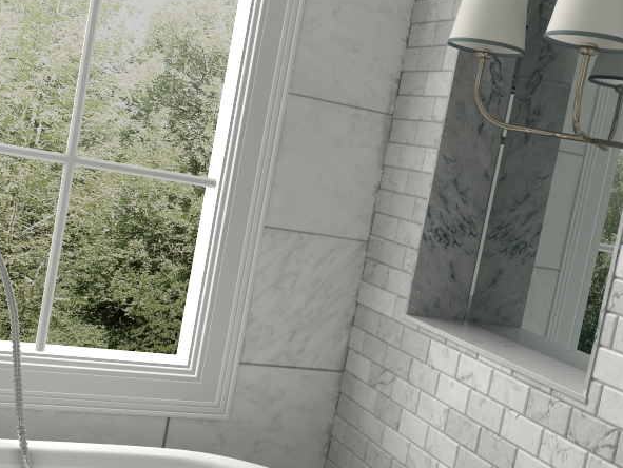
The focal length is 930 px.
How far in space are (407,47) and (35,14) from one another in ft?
16.8

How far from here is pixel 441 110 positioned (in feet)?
7.97

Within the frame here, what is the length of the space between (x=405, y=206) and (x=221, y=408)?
0.75 meters

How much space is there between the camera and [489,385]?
2096mm

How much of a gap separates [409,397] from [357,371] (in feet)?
0.93

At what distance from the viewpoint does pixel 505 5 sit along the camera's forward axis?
2142 millimetres

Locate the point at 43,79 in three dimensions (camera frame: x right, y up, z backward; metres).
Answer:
(-2.06, 1.19, -7.14)

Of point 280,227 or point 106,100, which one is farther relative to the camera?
point 106,100

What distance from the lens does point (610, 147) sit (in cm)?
211

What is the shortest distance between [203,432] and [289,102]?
93 cm

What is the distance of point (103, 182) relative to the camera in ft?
24.4

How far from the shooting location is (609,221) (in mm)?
2086

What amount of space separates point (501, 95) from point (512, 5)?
1.15ft

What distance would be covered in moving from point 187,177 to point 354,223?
19.9 inches

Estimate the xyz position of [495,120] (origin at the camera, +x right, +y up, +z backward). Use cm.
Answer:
(44, 27, -222)

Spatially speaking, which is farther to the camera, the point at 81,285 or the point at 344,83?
the point at 81,285

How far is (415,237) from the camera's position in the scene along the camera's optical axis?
2458 millimetres

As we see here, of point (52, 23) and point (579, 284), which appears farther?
point (52, 23)

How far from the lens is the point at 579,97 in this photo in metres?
1.91

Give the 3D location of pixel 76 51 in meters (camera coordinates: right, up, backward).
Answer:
(-1.82, 1.42, -7.21)

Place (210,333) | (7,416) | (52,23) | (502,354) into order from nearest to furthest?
(502,354)
(7,416)
(210,333)
(52,23)

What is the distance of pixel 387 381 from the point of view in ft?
8.16

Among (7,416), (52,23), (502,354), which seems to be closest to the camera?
(502,354)
